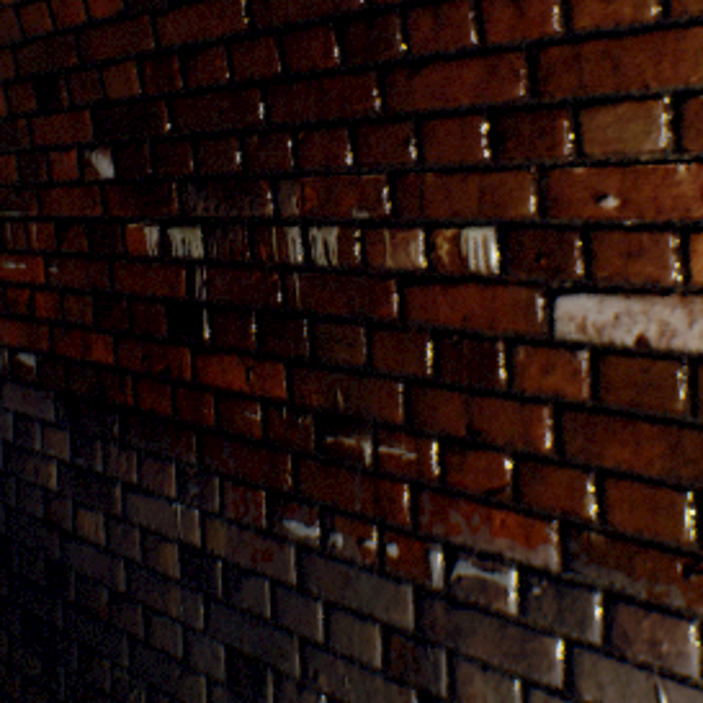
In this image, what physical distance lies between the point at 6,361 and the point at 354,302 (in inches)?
50.3

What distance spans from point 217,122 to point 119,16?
360mm

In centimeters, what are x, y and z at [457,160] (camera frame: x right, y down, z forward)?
(17, -32, 135)

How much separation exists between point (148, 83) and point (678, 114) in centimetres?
110

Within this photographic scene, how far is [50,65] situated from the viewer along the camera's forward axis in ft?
6.20

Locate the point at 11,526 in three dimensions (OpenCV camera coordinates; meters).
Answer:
(-0.99, 0.49, 2.46)

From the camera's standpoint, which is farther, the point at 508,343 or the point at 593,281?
the point at 508,343

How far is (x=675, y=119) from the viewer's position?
1.13 metres

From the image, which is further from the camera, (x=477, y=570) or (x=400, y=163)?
(x=477, y=570)

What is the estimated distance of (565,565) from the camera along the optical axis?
1429 millimetres

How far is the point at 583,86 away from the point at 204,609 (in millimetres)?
1408

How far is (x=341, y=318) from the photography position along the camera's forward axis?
5.19 ft

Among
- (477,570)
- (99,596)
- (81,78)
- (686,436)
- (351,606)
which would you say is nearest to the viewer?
(686,436)

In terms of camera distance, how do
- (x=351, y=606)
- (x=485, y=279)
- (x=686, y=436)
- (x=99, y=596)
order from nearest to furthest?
(x=686, y=436)
(x=485, y=279)
(x=351, y=606)
(x=99, y=596)

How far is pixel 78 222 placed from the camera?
201 centimetres

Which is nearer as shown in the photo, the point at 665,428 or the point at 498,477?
the point at 665,428

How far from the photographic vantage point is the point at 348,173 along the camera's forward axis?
148 centimetres

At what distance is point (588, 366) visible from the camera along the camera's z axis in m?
1.32

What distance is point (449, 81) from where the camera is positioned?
1.31 m

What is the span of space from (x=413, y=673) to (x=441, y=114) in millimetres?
1001

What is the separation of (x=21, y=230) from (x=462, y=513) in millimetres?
1395

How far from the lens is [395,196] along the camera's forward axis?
1436mm

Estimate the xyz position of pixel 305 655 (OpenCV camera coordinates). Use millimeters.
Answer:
(-103, 583, 1818)
